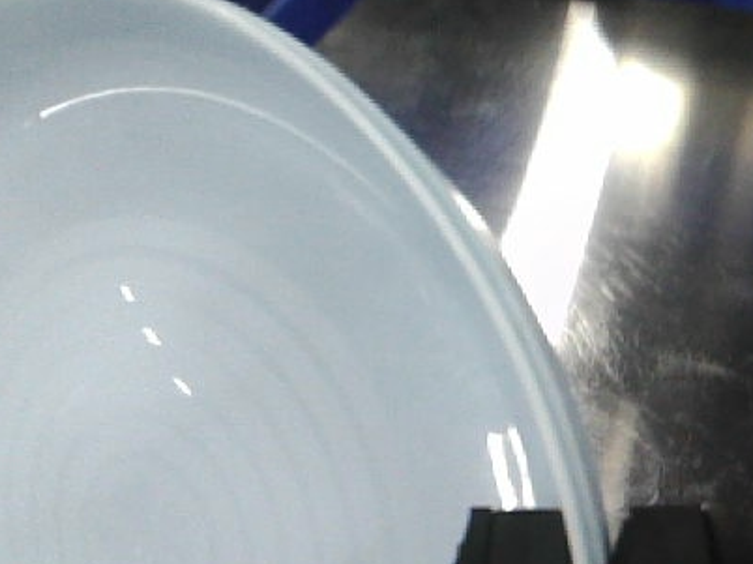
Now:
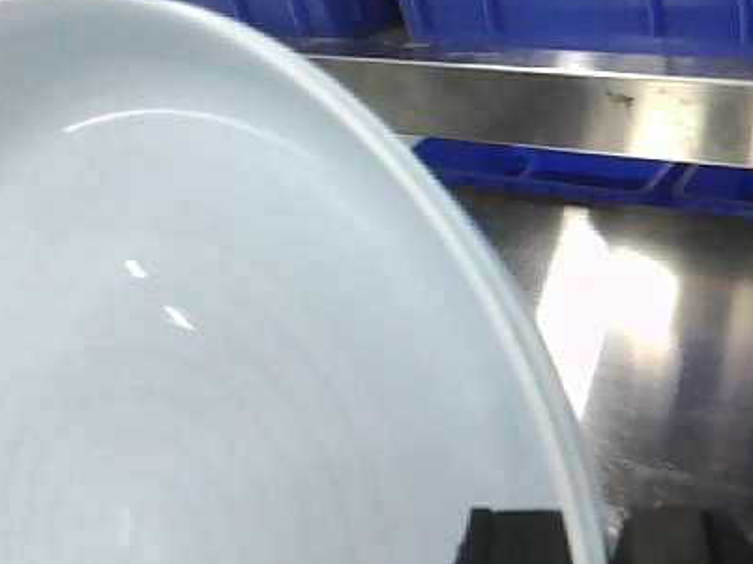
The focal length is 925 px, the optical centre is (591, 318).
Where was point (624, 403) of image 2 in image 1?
[645, 272]
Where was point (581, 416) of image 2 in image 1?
[597, 288]
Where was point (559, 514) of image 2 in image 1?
on the gripper
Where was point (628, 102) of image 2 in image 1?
out of view
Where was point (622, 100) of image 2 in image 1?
out of view
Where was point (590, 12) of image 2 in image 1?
out of view
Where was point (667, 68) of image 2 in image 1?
out of view
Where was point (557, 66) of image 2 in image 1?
out of view
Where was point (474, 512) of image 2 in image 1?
on the gripper
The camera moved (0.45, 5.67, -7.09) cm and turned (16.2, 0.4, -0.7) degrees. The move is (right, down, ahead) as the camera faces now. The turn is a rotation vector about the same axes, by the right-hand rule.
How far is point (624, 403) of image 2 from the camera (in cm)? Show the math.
In image 1: (645, 272)
Lens distortion: small
Corrected for the turn = (645, 272) rotated by (-16.2, -0.4, 0.7) degrees = (639, 538)
Disparity in y = 538 - 403 = 135 px
Pixels from centre = 538 - 318 = 220 px
Depth = (focal length × move down - pixels from centre × move ahead) / disparity = (925 × 5.67 - 220 × (-7.09)) / 135 = (5244.75 - (-1559.8)) / 135 = 6804.55 / 135 = 50.4 cm
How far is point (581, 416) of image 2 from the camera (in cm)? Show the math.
In image 1: (597, 288)
Lens distortion: small
Corrected for the turn = (597, 288) rotated by (-16.2, -0.4, 0.7) degrees = (589, 555)
Disparity in y = 555 - 416 = 139 px
Pixels from centre = 555 - 318 = 237 px
Depth = (focal length × move down - pixels from centre × move ahead) / disparity = (925 × 5.67 - 237 × (-7.09)) / 139 = (5244.75 - (-1680.33)) / 139 = 6925.08 / 139 = 49.8 cm
